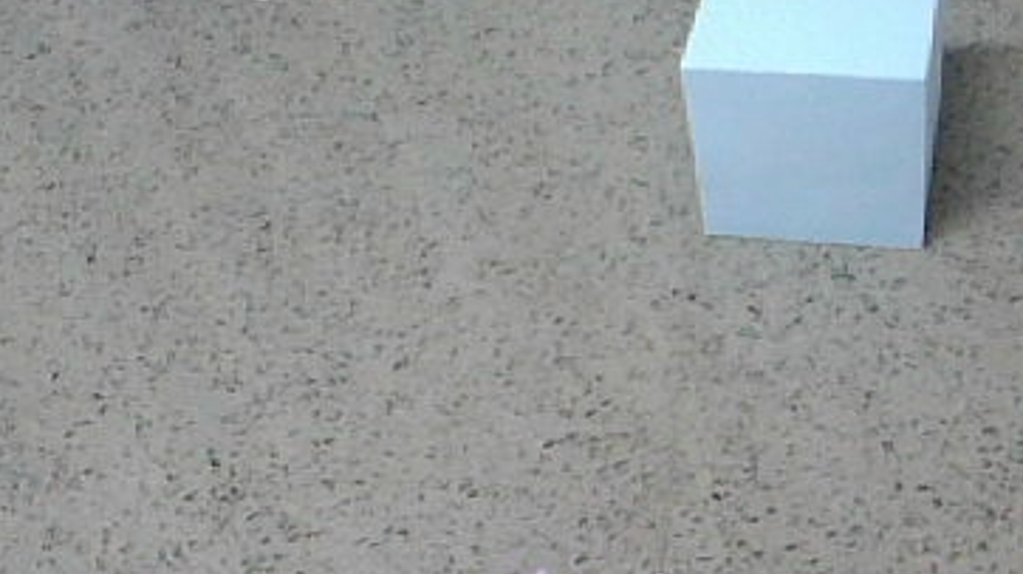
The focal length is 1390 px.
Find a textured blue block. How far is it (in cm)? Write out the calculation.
Location: (809, 60)
Endpoints: (681, 70), (938, 85)
Span in the image = √((938 − 681)² + (85 − 70)²) = 257 px
Actual span ≈ 6.1 cm
Depth = focal length × actual span ÷ span in the image = 1390 × 6.1 ÷ 257 = 33.0 cm
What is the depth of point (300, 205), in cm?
41.3
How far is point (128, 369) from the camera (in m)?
0.382
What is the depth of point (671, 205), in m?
0.394
